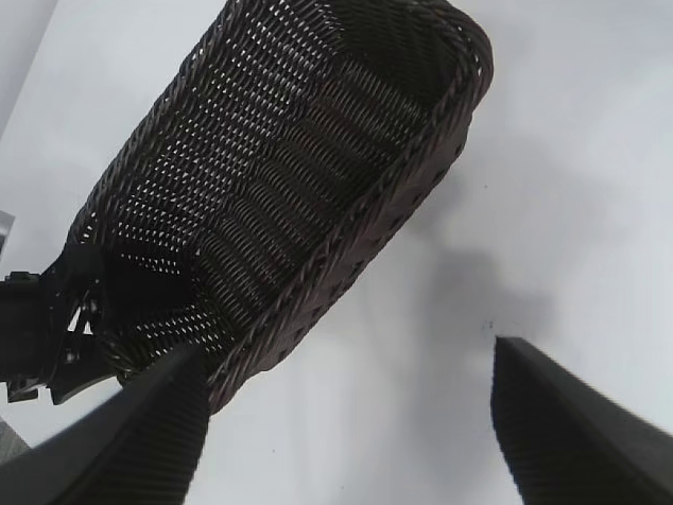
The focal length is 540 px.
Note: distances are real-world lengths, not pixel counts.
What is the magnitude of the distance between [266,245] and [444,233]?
0.137 m

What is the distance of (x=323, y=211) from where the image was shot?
1.314ft

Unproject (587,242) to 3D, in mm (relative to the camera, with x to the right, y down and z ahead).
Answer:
(144, -6, 314)

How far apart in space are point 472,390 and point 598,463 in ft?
0.829

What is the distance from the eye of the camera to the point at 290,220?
0.412m

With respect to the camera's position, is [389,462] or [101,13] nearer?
[389,462]

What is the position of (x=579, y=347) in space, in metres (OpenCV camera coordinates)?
(0.133, 0.052, 0.302)

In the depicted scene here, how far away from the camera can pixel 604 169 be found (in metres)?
0.320

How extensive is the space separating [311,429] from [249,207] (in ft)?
0.571

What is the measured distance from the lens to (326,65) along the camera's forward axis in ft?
1.345

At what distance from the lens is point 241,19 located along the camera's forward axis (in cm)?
35.0

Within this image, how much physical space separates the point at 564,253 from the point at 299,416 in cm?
19.9

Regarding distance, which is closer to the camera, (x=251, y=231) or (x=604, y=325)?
(x=604, y=325)

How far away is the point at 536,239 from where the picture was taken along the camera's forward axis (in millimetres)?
328

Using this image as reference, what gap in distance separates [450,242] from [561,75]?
128 millimetres

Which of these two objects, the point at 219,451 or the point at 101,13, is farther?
the point at 101,13

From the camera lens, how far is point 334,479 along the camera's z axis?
34.7 centimetres

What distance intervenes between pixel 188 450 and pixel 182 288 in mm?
320

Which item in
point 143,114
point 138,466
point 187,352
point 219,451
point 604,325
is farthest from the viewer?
point 143,114

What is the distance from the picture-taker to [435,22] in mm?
286

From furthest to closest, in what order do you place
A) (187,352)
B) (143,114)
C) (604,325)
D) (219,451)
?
1. (143,114)
2. (219,451)
3. (604,325)
4. (187,352)

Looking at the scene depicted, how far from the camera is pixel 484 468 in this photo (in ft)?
1.010

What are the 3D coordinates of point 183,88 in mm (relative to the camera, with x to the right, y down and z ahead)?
(-100, -107, 356)
